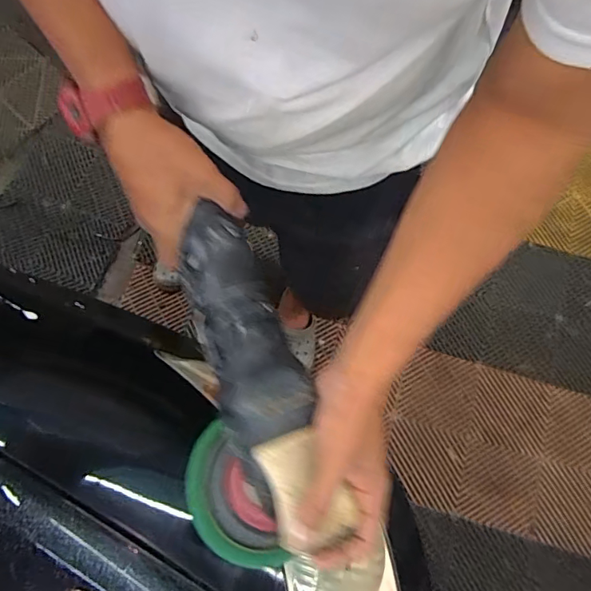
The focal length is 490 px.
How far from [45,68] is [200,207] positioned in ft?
5.047

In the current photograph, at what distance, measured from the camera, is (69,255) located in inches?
56.24

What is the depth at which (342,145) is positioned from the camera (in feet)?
1.519

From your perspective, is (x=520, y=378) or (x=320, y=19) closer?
(x=320, y=19)

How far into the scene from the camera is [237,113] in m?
0.400

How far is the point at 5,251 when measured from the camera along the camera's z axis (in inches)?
55.60

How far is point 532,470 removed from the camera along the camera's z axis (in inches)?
50.50

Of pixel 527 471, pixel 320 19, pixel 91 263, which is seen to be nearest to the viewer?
pixel 320 19

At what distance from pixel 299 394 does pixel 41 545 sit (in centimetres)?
24.3

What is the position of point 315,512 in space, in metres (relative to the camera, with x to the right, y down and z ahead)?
(0.014, 0.161, 0.359)

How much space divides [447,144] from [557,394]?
1.236 metres

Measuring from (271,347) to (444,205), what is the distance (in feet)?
0.584

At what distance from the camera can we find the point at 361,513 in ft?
1.278

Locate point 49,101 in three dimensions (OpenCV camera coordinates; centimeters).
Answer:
(-80.8, -63.9, 159.7)

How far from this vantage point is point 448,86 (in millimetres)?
430

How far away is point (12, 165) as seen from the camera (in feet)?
4.919

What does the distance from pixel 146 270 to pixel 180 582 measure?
1079 mm

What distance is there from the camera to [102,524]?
422 millimetres

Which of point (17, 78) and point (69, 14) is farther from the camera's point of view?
point (17, 78)

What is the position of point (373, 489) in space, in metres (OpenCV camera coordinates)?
(0.063, 0.158, 0.394)

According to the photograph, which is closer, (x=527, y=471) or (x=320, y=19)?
(x=320, y=19)

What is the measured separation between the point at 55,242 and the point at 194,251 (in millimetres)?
1192

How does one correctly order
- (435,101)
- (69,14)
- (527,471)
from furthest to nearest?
1. (527,471)
2. (435,101)
3. (69,14)
